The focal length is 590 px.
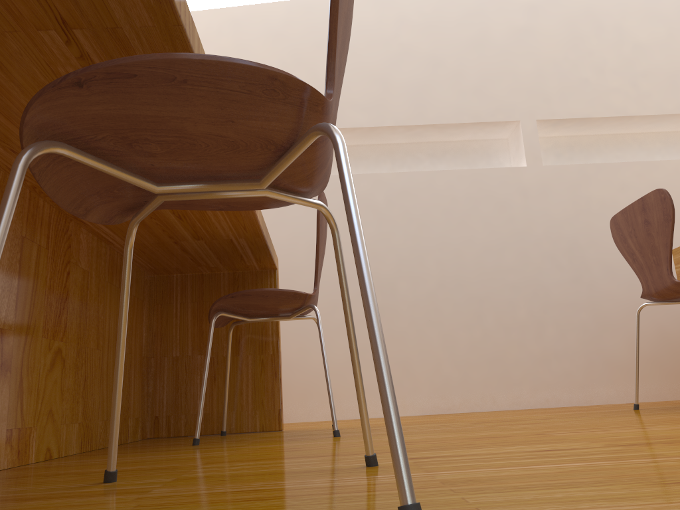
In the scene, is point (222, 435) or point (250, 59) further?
point (250, 59)

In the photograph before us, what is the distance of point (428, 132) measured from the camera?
10.5 feet

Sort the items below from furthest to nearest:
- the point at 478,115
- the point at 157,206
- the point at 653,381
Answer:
1. the point at 478,115
2. the point at 653,381
3. the point at 157,206

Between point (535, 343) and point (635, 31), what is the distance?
6.06 ft

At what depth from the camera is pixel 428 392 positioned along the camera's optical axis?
276 cm

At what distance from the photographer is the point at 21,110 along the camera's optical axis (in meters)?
0.92

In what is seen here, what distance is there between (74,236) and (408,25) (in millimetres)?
2382

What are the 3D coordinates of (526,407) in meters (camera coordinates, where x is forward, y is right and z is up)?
(2.76, 0.87, -0.71)

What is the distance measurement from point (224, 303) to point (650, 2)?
3065 mm

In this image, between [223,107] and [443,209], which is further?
[443,209]

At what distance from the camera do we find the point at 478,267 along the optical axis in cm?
291

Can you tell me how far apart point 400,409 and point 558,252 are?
1108mm

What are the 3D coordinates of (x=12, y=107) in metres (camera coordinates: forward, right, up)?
(0.91, -0.50, 0.23)

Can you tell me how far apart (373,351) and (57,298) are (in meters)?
1.11

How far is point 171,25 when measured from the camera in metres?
0.74

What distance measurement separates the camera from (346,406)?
8.99 ft

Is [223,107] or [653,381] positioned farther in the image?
[653,381]

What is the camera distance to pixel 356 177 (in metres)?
3.01

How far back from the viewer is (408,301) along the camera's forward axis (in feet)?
9.40

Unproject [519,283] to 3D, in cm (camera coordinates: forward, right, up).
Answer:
(290, 88, -14)

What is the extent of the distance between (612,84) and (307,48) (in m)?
1.66

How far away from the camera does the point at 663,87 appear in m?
3.17

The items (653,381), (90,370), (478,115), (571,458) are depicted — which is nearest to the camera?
(571,458)
